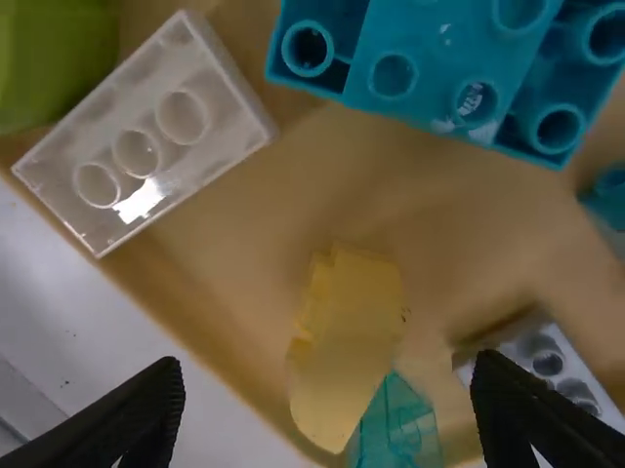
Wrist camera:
tip-to-wooden tray at (226, 245) offset (mm; use signs: + is right and down and forward): -31, -17, 39
